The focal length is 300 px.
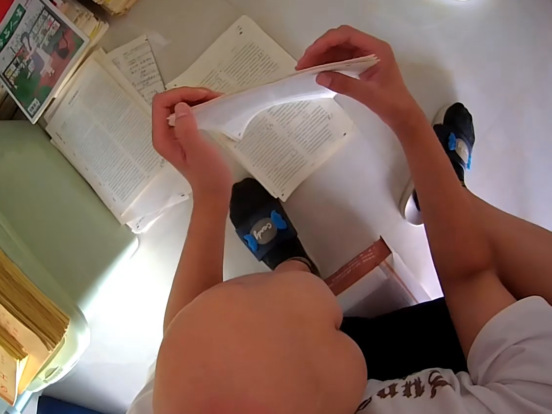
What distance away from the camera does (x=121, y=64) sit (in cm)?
52.1

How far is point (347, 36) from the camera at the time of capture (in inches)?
10.78

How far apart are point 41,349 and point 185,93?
1.188ft

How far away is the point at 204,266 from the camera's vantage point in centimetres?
36.6

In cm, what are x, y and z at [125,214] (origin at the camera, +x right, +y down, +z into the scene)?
(-33.1, 1.5, 61.0)

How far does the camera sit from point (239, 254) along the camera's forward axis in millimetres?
677

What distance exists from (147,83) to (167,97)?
1.105ft

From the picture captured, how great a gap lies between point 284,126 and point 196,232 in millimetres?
306

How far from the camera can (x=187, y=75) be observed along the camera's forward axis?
53.5cm

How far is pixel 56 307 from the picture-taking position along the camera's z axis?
0.297 meters

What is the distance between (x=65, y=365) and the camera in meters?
0.358

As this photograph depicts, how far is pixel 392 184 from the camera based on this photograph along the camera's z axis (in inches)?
24.37

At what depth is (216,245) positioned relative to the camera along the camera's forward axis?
1.224 ft

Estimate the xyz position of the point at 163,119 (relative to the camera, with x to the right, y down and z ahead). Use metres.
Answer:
(-0.110, -0.088, 0.276)

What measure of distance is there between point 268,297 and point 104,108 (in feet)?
1.839

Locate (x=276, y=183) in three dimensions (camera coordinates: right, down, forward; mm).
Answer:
(2, -45, 587)
